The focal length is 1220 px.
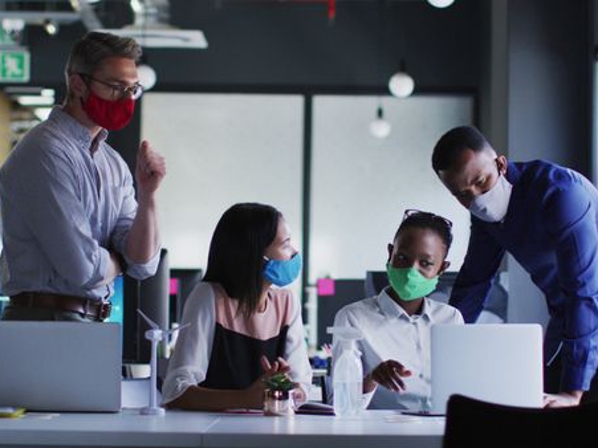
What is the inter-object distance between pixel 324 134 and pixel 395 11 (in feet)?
3.48

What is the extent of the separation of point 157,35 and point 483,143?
5.49 m

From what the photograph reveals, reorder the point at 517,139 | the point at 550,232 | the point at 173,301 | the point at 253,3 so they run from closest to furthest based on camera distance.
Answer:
1. the point at 550,232
2. the point at 173,301
3. the point at 517,139
4. the point at 253,3

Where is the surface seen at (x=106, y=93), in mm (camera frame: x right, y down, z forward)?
(-474, -322, 3016)

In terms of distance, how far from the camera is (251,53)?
9.08 m

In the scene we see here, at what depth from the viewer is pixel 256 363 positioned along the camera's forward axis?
10.5 feet

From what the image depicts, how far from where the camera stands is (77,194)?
116 inches

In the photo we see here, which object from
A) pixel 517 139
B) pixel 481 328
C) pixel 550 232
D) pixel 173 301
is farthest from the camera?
pixel 517 139

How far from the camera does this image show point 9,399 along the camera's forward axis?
8.78ft

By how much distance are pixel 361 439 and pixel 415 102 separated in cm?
705

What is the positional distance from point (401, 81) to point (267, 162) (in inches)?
59.1

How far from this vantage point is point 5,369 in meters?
2.66

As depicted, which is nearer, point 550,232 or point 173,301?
point 550,232

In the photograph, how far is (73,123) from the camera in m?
3.05

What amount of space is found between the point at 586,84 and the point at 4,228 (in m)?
4.64

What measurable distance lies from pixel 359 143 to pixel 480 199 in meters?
6.00

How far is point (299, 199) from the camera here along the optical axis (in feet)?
30.1

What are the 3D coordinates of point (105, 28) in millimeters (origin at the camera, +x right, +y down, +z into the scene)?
(-1390, -1404, 8784)

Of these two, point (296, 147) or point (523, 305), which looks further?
point (296, 147)

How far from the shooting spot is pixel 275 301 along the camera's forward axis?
10.8ft

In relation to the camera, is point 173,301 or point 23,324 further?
point 173,301

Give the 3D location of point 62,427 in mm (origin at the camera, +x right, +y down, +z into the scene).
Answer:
(-450, 388, 2332)

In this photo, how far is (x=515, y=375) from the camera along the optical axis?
8.54 ft
